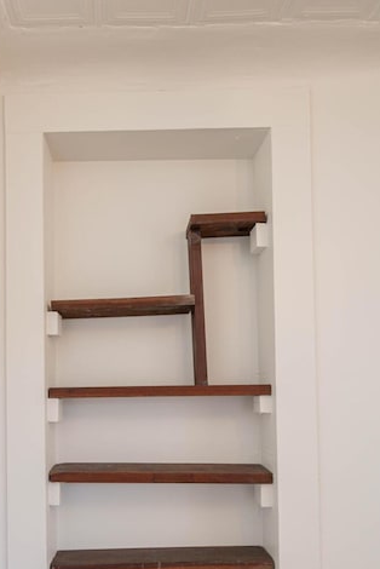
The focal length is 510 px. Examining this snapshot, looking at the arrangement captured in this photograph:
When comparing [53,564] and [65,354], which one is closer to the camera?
[53,564]

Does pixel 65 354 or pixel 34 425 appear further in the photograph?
pixel 65 354

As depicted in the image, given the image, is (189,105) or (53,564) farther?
(189,105)

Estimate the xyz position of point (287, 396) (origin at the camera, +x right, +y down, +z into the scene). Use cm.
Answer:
(33, 40, 178)

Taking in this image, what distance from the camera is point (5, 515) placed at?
62.0 inches

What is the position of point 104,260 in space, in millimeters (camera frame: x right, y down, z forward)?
(-350, -85, 2050)

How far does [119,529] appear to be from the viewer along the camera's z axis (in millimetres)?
1824

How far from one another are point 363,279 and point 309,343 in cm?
31

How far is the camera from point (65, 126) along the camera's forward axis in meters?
1.89

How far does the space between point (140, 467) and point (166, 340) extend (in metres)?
0.51

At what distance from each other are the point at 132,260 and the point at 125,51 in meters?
0.72

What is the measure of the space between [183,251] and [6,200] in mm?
709

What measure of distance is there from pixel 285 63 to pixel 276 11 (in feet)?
0.76

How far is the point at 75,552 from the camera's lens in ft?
5.65

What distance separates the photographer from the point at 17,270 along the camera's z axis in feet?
5.75

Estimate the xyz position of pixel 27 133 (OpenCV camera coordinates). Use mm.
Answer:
(-589, -526, 1854)

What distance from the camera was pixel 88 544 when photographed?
179 cm

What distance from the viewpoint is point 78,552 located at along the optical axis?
1.72 m

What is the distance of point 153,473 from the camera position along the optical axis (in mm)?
1662

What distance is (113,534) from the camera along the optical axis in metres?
1.82

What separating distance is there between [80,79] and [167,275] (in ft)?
2.54
